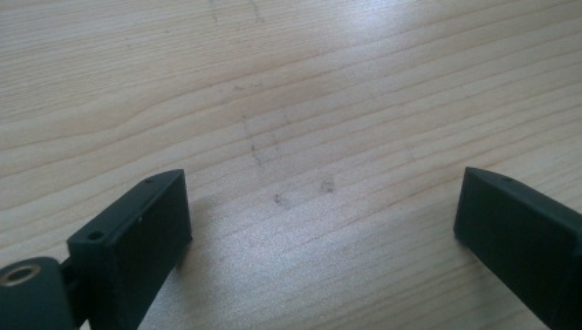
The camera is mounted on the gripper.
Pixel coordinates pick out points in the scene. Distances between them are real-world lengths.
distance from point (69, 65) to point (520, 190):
18 cm.
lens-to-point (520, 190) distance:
7 cm.
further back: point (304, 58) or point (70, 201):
Point (304, 58).
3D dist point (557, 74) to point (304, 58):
11 cm.
